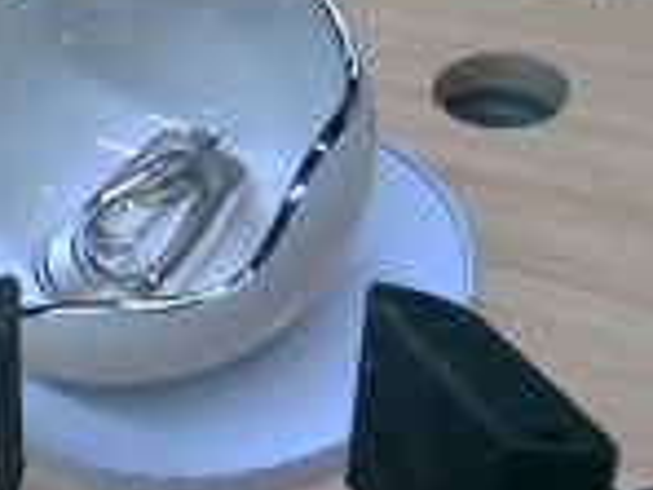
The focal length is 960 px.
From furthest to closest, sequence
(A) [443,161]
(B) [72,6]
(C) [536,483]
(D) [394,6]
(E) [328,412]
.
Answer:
1. (D) [394,6]
2. (A) [443,161]
3. (B) [72,6]
4. (E) [328,412]
5. (C) [536,483]

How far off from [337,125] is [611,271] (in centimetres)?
13.1

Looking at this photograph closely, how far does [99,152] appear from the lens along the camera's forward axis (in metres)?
0.316

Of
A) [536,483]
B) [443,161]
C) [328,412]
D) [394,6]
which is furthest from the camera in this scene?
[394,6]

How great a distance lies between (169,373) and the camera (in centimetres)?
24.6

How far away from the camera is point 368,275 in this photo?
30.9 centimetres

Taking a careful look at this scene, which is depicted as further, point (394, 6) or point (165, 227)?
point (394, 6)

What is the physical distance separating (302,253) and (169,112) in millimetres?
105

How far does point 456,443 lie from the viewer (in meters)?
0.085

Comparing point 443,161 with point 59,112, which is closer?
point 59,112

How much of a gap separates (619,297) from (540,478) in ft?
0.835

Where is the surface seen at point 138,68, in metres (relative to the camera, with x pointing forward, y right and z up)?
(0.318, -0.062, 0.059)

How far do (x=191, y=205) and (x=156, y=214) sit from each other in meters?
0.011

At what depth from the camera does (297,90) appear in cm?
29.5

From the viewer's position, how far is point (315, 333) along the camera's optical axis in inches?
11.49

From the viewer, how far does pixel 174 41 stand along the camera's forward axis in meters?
0.311

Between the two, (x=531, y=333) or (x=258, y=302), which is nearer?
(x=258, y=302)

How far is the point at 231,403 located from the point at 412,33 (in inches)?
8.47

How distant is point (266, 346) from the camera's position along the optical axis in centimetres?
28.8

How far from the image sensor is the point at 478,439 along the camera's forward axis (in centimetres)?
8.1

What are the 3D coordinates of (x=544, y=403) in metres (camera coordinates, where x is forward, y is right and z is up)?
(0.084, 0.018, -0.013)

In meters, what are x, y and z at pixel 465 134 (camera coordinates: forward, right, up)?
(0.381, 0.049, 0.040)

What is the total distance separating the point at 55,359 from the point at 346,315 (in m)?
0.096
